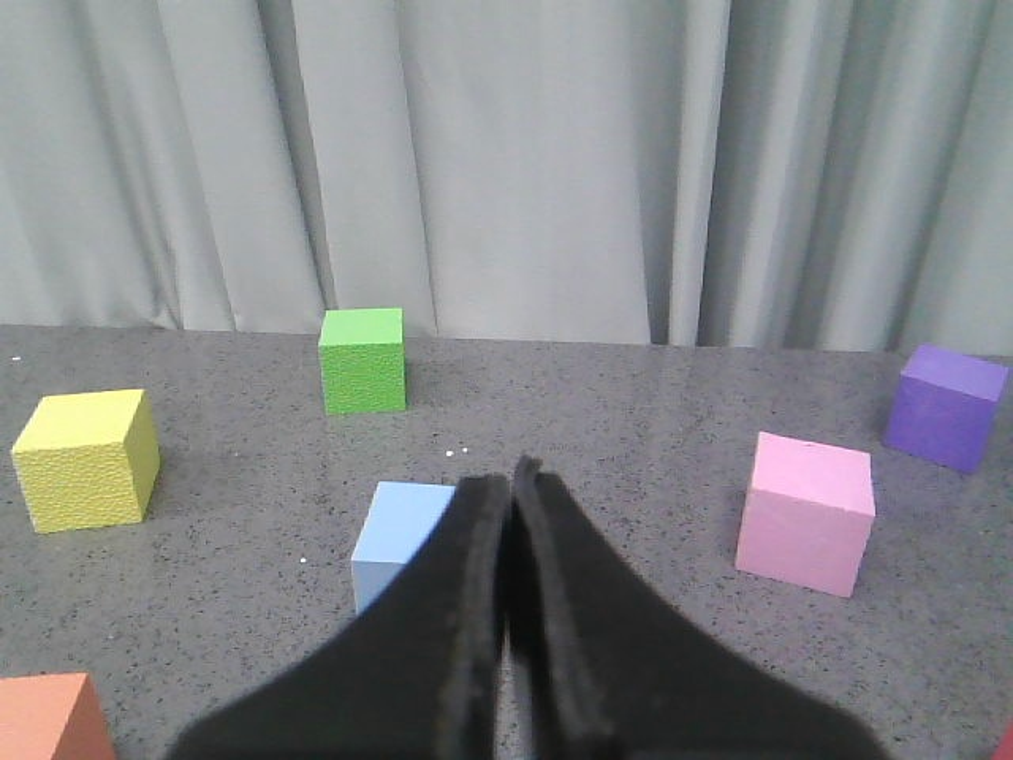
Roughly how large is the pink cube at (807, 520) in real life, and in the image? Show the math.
True span ≈ 8.2 cm
Edge pixels: (795, 583), (823, 444)
Apparent span = √((823 - 795)² + (583 - 444)²) = 142 px
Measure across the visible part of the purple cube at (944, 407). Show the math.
True span ≈ 8.0 cm
Edge pixels: (929, 460), (960, 353)
Apparent span = √((960 - 929)² + (460 - 353)²) = 111 px
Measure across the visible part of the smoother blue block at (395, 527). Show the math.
True span ≈ 7.0 cm
Edge pixels: (356, 608), (418, 483)
Apparent span = √((418 - 356)² + (608 - 483)²) = 140 px
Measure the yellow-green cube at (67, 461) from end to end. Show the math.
True span ≈ 8.7 cm
Edge pixels: (16, 468), (159, 451)
Apparent span = √((159 - 16)² + (468 - 451)²) = 144 px
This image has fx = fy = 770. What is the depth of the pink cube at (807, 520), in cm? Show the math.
Distance = focal length · true span / apparent span = 770 · 8.2 / 142 = 44.5 cm
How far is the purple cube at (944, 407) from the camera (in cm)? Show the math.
Distance = focal length · true span / apparent span = 770 · 8.0 / 111 = 55.5 cm
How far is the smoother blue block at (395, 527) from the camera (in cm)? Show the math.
Distance = focal length · true span / apparent span = 770 · 7.0 / 140 = 38.5 cm
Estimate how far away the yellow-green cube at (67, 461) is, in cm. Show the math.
Distance = focal length · true span / apparent span = 770 · 8.7 / 144 = 46.5 cm
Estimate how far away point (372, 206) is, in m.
0.646
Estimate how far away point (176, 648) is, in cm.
40.0
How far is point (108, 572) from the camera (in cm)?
44.7
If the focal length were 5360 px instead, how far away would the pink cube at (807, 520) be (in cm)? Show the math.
Distance = focal length · true span / apparent span = 5360 · 8.2 / 142 = 309.5 cm
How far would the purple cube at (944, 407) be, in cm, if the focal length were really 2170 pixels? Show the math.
Distance = focal length · true span / apparent span = 2170 · 8.0 / 111 = 156.4 cm
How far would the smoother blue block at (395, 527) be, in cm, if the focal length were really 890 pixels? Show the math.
Distance = focal length · true span / apparent span = 890 · 7.0 / 140 = 44.5 cm
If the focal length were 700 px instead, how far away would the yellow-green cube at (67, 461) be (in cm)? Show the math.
Distance = focal length · true span / apparent span = 700 · 8.7 / 144 = 42.3 cm
